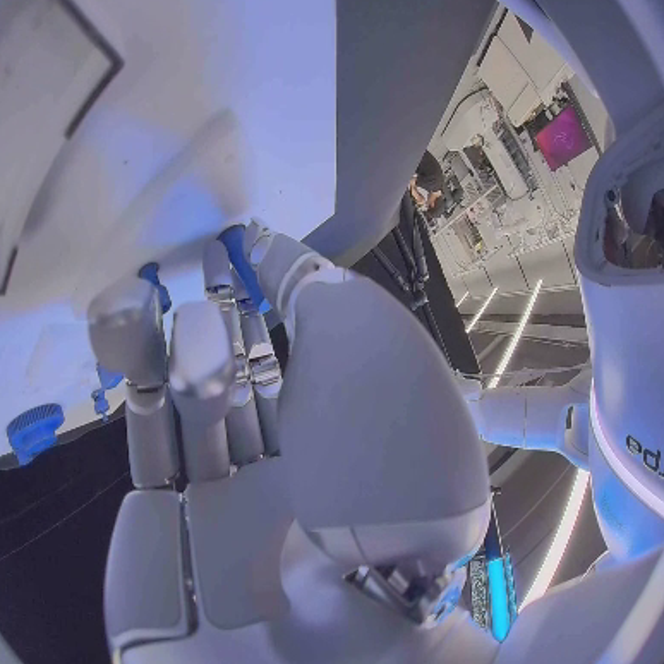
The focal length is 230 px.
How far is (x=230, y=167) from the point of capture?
0.086m

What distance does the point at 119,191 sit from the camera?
52mm

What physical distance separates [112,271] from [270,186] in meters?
0.093

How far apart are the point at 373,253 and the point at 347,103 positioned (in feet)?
1.902

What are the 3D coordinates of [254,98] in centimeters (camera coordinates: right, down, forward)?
(-2.8, -7.2, 6.6)

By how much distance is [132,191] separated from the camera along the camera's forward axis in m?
0.057

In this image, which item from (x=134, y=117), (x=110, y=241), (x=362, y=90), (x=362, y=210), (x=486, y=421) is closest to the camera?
(x=134, y=117)

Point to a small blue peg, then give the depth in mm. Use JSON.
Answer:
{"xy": [239, 265], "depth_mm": 117}

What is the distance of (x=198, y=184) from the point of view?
80 mm

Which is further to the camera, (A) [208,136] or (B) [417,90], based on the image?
(B) [417,90]

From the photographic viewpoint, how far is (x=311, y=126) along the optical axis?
3.93 inches

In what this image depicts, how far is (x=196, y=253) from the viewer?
114 mm

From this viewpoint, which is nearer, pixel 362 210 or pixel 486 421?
pixel 362 210

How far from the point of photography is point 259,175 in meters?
0.106

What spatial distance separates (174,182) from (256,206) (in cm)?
6.0

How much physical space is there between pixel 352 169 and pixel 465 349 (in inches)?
61.10

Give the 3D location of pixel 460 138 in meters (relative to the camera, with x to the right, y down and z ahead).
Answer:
(1.428, -1.618, 1.922)

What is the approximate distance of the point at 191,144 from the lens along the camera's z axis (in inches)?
2.47
